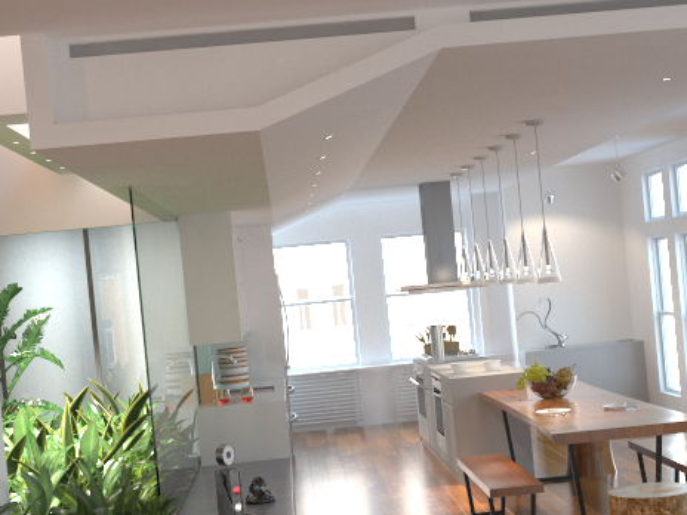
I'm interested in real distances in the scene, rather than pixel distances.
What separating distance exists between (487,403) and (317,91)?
18.1 ft

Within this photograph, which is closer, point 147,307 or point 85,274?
point 147,307

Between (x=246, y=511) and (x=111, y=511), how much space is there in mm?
1150

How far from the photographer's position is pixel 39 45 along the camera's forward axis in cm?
507

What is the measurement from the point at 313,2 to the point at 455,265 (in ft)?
25.0

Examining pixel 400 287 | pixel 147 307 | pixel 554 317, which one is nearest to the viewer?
pixel 147 307

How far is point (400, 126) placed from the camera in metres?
7.66

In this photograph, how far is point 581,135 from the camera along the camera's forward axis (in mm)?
9204

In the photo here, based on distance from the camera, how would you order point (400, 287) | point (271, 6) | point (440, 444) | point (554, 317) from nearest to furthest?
point (271, 6), point (440, 444), point (400, 287), point (554, 317)

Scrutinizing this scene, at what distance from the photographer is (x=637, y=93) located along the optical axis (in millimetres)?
7154

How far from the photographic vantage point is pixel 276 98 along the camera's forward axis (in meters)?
5.24

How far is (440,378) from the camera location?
35.5ft

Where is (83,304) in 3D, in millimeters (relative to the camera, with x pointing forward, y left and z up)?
(10509, 2077, -375)

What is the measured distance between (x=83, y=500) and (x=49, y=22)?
244 centimetres

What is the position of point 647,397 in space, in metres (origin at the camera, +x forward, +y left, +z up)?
(14.20, -3.31, -1.52)

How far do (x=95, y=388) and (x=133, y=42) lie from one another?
18.7ft

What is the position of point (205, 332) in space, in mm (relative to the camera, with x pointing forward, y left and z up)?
(9882, 1043, -564)

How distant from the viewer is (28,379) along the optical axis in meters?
10.5

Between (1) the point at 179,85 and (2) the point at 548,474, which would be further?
(2) the point at 548,474

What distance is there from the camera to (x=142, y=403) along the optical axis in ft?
28.9

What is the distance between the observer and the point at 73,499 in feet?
21.2

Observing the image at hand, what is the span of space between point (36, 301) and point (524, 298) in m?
6.06

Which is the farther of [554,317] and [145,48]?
[554,317]
